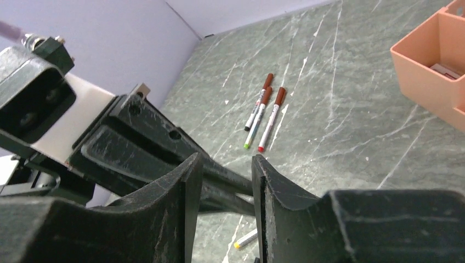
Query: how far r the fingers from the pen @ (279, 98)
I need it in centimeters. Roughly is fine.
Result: 34 cm
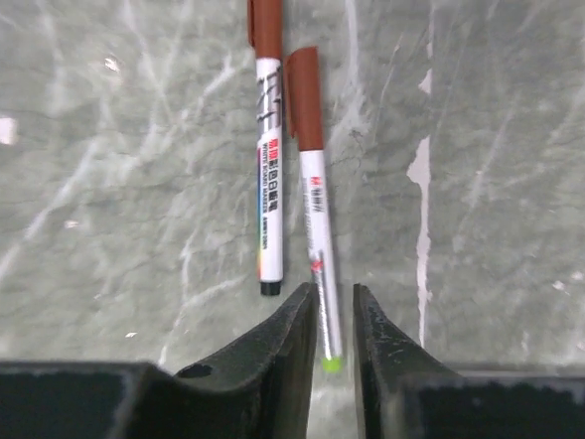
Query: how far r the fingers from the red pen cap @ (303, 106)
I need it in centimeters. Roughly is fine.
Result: 8 cm
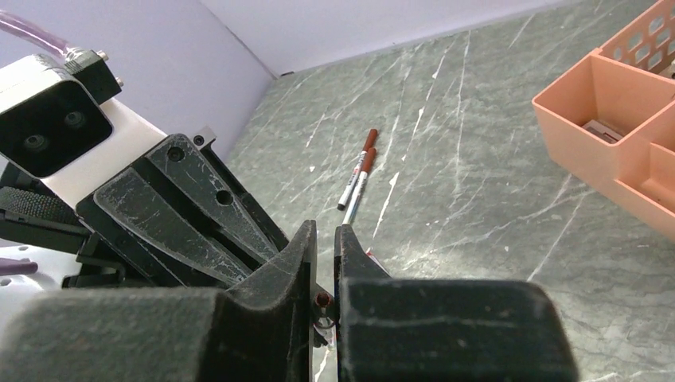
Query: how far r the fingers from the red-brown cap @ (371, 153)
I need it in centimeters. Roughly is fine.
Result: 38 cm
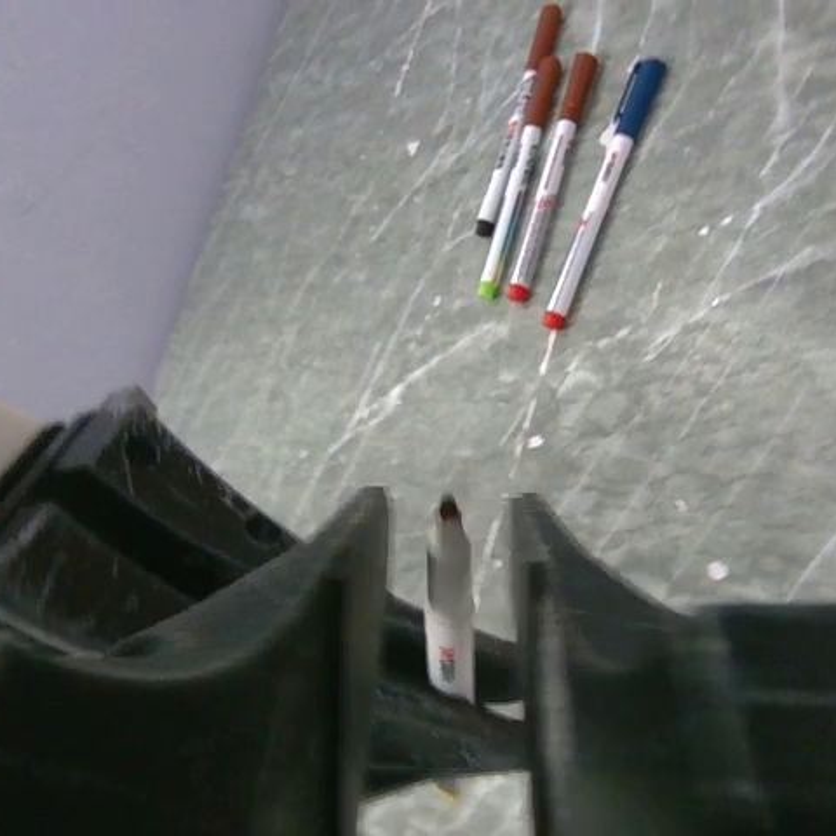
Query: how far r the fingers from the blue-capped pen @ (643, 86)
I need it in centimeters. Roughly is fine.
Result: 29 cm
